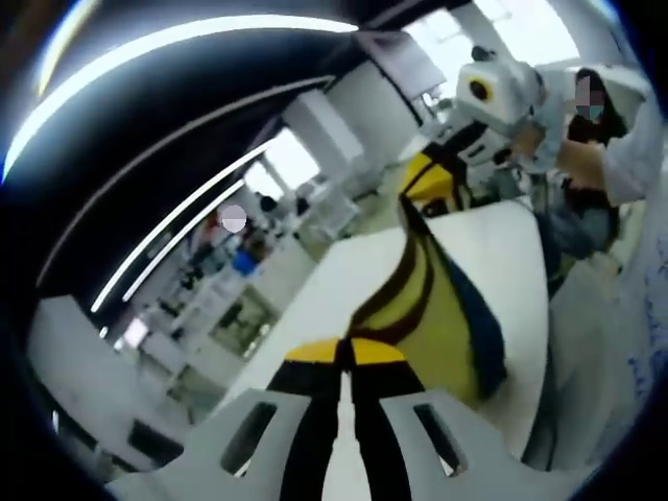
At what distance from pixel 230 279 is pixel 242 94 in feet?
9.255

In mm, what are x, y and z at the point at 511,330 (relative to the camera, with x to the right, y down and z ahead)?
(411, 208, 391)

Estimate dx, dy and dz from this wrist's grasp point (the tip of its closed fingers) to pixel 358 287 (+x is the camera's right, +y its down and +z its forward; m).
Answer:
(0.072, 0.137, 0.830)

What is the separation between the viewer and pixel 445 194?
185mm

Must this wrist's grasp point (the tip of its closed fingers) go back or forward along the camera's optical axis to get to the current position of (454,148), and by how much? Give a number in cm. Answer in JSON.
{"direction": "forward", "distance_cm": 6.5}

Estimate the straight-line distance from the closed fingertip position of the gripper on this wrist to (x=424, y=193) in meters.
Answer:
0.139

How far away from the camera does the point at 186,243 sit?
563.3 cm

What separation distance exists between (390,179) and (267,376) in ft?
14.739

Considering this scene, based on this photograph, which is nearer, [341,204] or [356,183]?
[341,204]

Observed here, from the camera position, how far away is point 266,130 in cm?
486.0

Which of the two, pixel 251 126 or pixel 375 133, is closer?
pixel 251 126

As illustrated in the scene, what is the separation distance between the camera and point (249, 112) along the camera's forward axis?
341.3cm

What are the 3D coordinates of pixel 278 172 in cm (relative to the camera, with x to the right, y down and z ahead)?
(-191.4, -213.0, 617.0)

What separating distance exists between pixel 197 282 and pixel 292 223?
394.0cm

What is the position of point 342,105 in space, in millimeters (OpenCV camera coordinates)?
(7, -3295, 4552)

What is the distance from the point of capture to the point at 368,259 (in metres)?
1.085

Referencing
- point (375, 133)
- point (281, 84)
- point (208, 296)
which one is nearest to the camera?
point (208, 296)

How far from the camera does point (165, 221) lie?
3822 mm

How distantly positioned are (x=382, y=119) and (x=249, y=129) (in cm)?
298.8

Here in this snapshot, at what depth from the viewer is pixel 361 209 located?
13.872 feet

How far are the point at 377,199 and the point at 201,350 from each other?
12.197 ft

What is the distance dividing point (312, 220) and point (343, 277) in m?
1.786

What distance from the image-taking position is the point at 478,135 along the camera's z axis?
0.182 meters

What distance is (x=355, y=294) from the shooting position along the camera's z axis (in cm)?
92.9

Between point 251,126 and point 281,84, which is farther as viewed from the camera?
point 251,126

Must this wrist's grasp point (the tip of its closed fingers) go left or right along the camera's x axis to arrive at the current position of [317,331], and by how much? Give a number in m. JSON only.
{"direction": "left", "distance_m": 0.102}

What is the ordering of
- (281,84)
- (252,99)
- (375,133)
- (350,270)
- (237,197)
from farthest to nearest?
(237,197) > (375,133) > (281,84) > (252,99) > (350,270)
